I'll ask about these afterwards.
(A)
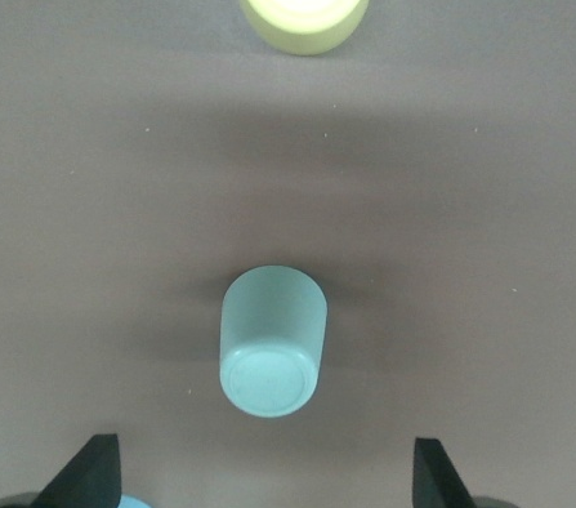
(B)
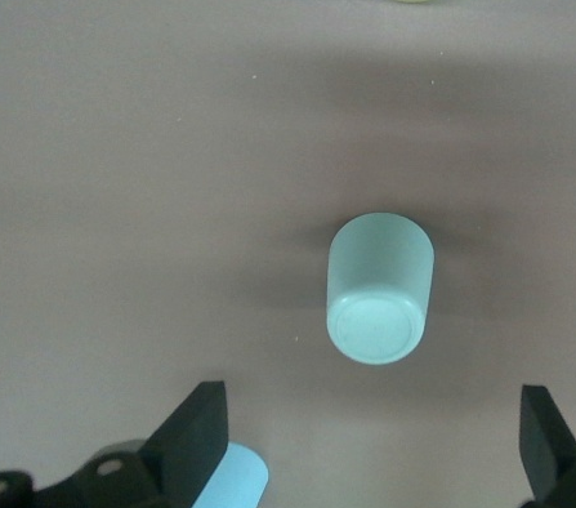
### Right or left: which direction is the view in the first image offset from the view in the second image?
Right

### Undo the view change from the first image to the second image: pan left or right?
Right

